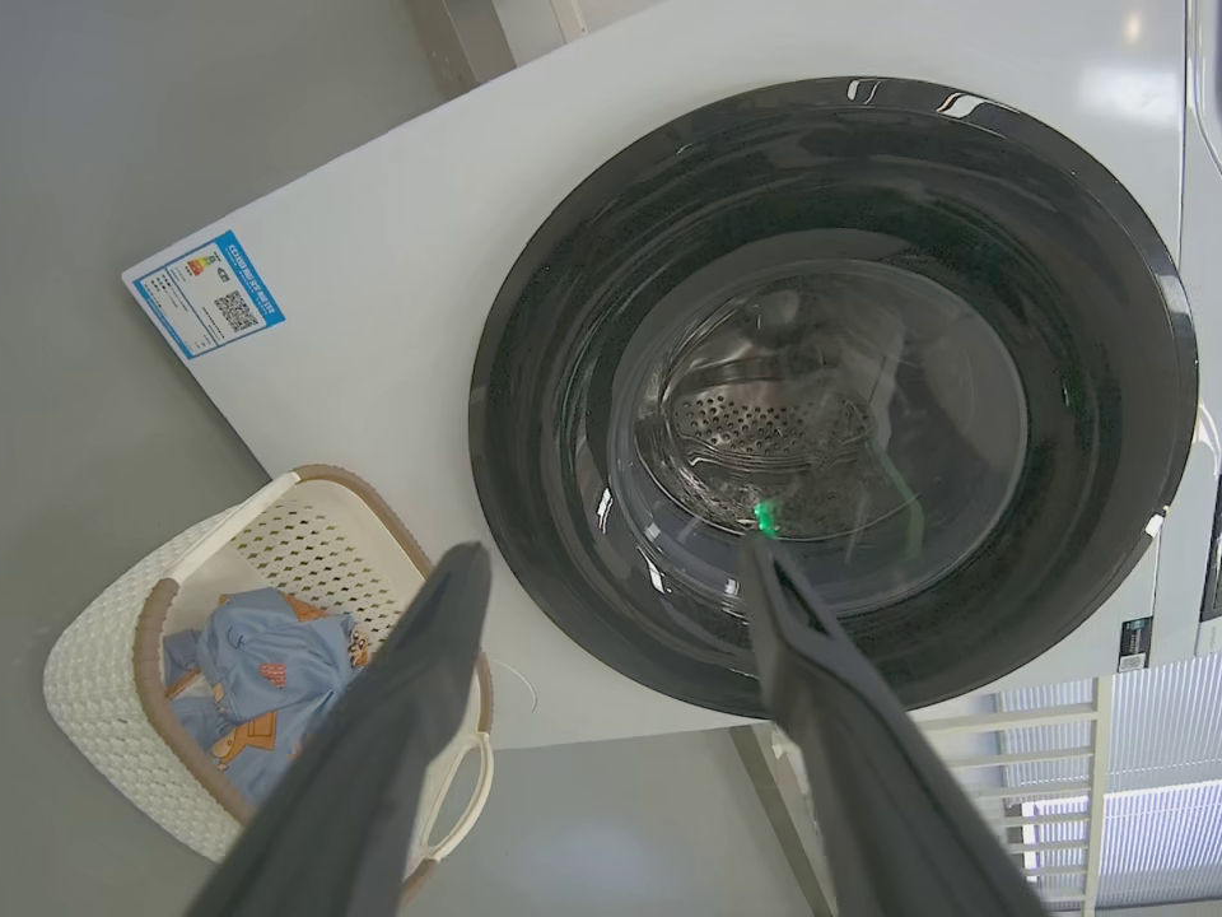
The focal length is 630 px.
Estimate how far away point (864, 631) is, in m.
0.501
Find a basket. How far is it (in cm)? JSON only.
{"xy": [312, 539], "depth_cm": 49.1}
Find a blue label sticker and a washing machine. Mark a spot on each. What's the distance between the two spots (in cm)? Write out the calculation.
Blue label sticker: at (205, 294), depth ≈ 43.3 cm
Washing machine: at (867, 278), depth ≈ 38.5 cm
Gap in the image plane ≈ 44.3 cm
Depth gap = 43.3 - 38.5 = 4.8 cm
Total distance = √(gap in the image plane² + depth gap²) = √(44.3² + 4.8²) = 44.6 cm
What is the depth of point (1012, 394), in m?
0.410
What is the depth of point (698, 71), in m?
0.328
